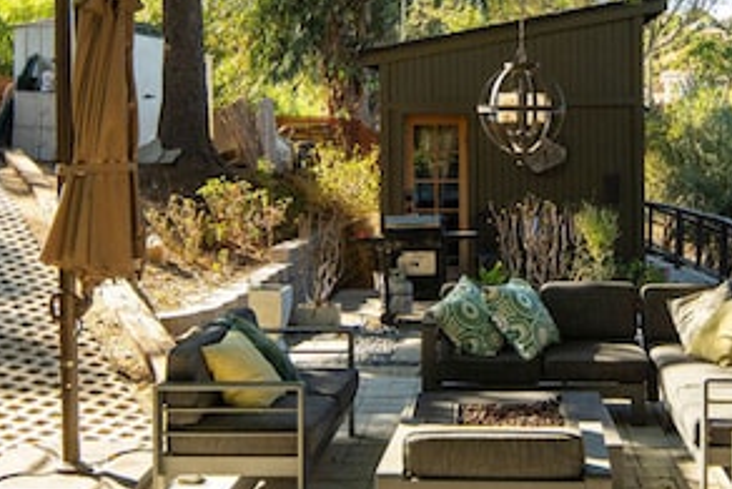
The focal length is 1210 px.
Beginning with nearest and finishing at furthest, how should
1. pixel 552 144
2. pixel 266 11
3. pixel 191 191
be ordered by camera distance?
pixel 552 144
pixel 191 191
pixel 266 11

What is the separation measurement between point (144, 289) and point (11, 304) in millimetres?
1005

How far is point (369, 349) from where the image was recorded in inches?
383

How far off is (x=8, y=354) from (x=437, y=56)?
6220mm

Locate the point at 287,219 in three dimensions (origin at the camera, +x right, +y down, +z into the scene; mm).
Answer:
(-936, -299, 14831)

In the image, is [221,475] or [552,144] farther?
[552,144]

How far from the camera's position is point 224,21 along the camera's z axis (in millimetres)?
25683

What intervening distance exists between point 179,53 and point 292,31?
3.98 m

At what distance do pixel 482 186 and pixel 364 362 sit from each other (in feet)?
15.0

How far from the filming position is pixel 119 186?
562 cm

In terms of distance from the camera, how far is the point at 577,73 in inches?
512

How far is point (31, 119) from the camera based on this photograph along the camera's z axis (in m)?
16.8

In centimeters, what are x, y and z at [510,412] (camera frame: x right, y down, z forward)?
(60, 69, 496)

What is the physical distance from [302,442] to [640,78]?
892 centimetres

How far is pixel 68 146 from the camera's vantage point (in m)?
5.60

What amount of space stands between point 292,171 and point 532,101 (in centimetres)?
748

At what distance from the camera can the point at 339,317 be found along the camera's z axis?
1084 centimetres

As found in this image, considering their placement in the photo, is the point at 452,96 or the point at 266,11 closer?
the point at 452,96

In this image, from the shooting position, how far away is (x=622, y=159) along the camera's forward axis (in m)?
13.0

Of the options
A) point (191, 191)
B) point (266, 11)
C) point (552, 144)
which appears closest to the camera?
point (552, 144)

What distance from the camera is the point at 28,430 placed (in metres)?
6.99

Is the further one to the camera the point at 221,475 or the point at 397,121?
the point at 397,121

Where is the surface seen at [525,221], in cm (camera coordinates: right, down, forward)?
(151, -21, 1139)
